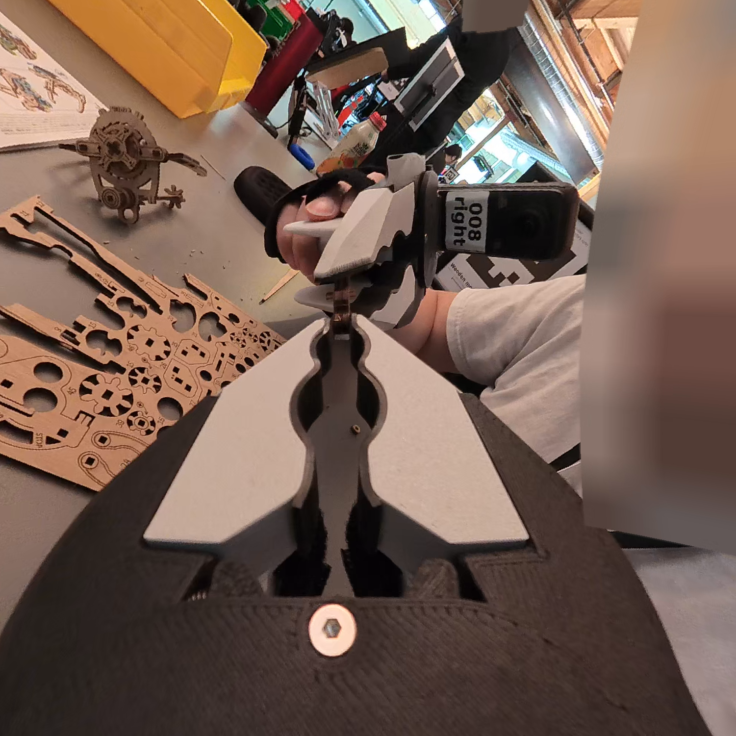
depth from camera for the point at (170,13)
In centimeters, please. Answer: 35.3 cm.
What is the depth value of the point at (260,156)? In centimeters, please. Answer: 55.5 cm.
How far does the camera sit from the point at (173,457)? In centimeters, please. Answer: 7.8 cm.
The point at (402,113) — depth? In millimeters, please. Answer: 1778 mm.
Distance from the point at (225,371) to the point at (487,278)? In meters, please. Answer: 0.722 m.
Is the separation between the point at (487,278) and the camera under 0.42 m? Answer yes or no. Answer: No.
